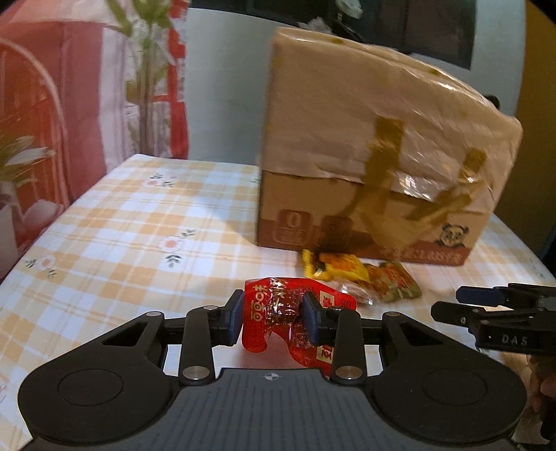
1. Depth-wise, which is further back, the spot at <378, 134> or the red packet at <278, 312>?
the spot at <378, 134>
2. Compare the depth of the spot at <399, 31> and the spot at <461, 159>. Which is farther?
the spot at <399, 31>
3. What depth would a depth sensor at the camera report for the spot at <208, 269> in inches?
9.9 in
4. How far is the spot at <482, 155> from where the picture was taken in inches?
7.7 in
